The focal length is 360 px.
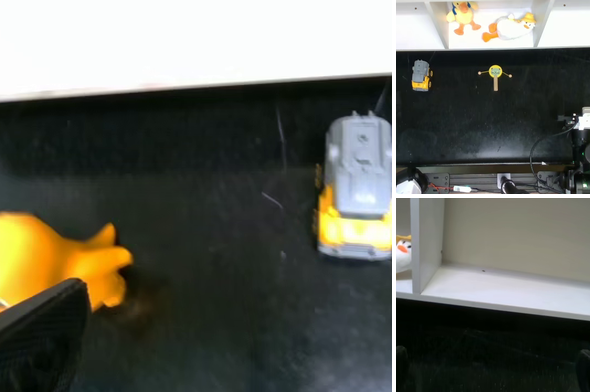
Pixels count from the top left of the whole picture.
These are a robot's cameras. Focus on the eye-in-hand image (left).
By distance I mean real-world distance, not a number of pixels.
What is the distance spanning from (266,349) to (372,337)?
0.08 metres

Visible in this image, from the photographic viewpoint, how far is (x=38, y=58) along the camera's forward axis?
0.35 metres

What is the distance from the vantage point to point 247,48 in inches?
11.41

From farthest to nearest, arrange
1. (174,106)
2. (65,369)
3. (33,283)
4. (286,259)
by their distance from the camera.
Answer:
(174,106)
(286,259)
(33,283)
(65,369)

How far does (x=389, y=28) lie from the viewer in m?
0.26

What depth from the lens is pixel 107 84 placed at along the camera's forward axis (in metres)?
0.31

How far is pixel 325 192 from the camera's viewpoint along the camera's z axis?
27.7 cm

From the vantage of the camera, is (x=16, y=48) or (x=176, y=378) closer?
(x=176, y=378)

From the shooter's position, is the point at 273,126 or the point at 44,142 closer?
the point at 273,126

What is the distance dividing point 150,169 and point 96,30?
0.459 feet

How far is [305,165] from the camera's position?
343mm

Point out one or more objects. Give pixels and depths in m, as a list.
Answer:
- toy truck [358, 190]: 0.247 m
- desk [200, 217]: 0.345 m

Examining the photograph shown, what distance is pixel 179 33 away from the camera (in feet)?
1.04

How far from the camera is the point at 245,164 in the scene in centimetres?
35.8

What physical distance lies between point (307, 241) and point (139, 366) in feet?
0.58

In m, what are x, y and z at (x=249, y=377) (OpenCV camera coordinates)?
(0.043, 0.142, 0.276)

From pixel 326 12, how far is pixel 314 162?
0.13 meters

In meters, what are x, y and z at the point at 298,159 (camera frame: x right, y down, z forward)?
(0.103, -0.036, 0.347)
